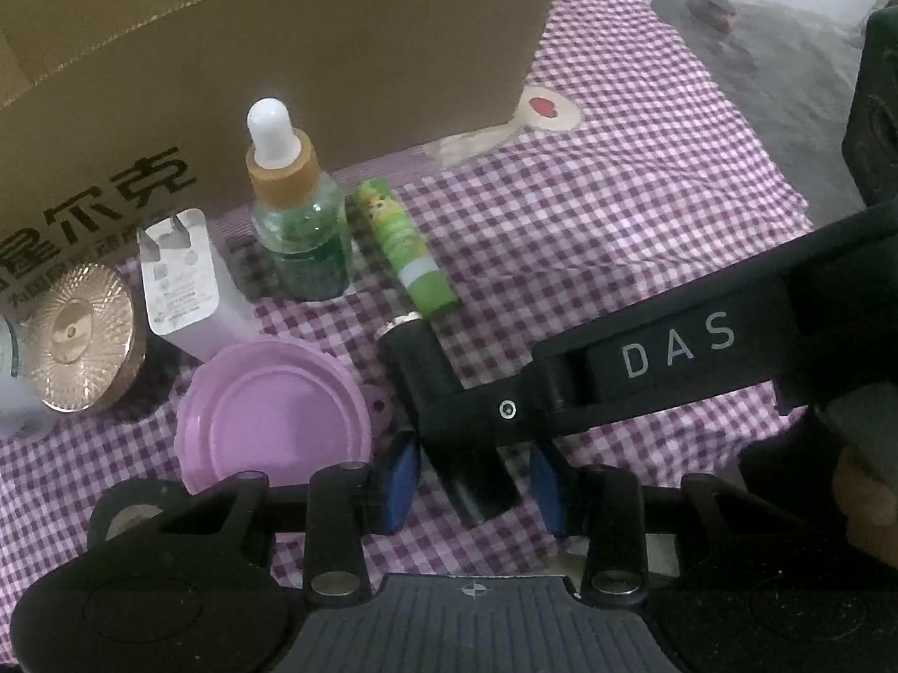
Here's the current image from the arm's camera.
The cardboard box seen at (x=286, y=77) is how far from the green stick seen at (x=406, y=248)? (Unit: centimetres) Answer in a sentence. In the real scene, the green stick and the cardboard box are separated by 8 cm, point to point.
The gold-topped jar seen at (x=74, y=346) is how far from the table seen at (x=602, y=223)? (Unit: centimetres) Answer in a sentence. In the real scene, the table and the gold-topped jar are separated by 22 cm, point to point.
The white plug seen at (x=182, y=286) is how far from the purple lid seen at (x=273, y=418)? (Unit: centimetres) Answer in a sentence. In the real scene, the purple lid and the white plug are separated by 6 cm, point to point.
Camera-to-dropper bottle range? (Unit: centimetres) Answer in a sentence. In camera coordinates, the dropper bottle has a depth of 13 cm.
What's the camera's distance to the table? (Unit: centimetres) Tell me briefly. The depth at the table is 21 cm.
